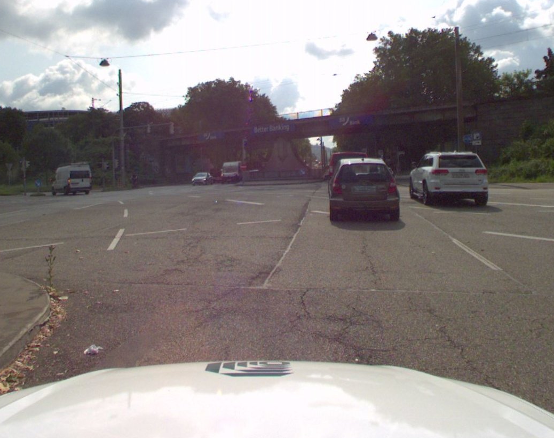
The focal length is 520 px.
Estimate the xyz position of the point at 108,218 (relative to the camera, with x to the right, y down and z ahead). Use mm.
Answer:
(-5433, -34, 16188)

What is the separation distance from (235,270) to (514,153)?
35.4 m

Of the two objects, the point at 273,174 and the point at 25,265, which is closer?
the point at 25,265

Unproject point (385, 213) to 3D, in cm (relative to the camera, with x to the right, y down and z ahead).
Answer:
(276, -19, 1378)

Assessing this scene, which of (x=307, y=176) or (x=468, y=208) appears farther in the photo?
(x=307, y=176)

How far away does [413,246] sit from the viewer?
10209mm

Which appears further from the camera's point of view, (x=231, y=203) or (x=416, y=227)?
(x=231, y=203)

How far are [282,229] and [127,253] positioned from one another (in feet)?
13.9

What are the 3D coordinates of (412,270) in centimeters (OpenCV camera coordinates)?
(198, 72, 801)

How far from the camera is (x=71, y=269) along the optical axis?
849 centimetres

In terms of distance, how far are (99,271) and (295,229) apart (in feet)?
18.4

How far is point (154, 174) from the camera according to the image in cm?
7126

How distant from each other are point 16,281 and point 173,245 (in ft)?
13.1

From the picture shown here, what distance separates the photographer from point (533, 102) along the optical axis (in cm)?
4125

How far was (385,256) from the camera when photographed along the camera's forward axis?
30.1 feet

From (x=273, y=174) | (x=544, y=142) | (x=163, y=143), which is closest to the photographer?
(x=544, y=142)

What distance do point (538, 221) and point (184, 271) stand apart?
9712mm

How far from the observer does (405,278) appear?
7532 mm

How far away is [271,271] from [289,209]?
9417 millimetres

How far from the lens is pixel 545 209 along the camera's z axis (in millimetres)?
16719

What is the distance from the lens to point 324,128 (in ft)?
183

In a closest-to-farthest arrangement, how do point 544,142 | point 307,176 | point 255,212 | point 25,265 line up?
point 25,265, point 255,212, point 544,142, point 307,176

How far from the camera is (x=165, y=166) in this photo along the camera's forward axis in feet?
242
